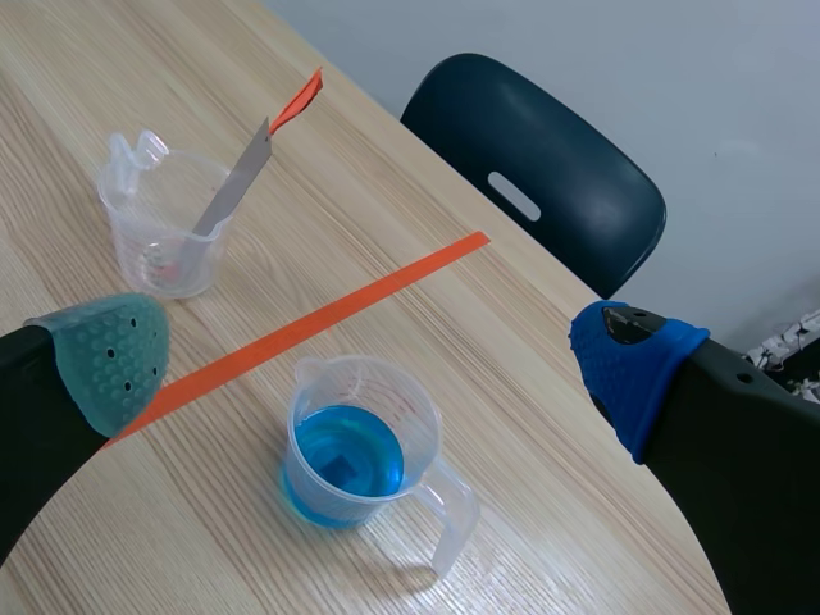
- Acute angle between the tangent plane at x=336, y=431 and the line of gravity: 51 degrees
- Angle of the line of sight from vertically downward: 44 degrees
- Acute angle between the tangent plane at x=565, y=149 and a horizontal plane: 56 degrees
